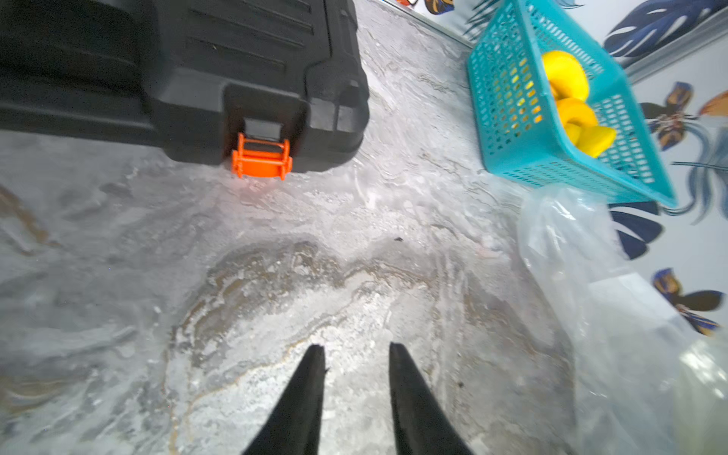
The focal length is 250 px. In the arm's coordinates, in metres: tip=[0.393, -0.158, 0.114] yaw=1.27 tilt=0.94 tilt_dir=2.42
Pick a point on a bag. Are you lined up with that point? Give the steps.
Bag: pixel (614, 315)
Going straight down, the gripper lands at: (288, 339)
Gap right in the picture ≈ 0.309 m
Gap up in the picture ≈ 0.013 m
Picture right, in the arm's axes = (cos(yaw), sin(yaw)) = (cos(1.27), sin(1.27)) = (0.296, 0.955)
Picture up, in the arm's axes = (-sin(yaw), cos(yaw)) = (-0.955, 0.296)
Move = gap right · picture right + gap up · picture up = 0.309 · (0.296, 0.955) + 0.013 · (-0.955, 0.296) = (0.079, 0.299) m
Target = tip + move = (0.393, -0.158) + (0.079, 0.299) = (0.472, 0.141) m
Length of the move = √(0.079² + 0.299²) = 0.309 m
Lined up (within 0.02 m)? 0.309 ≥ 0.02, so no
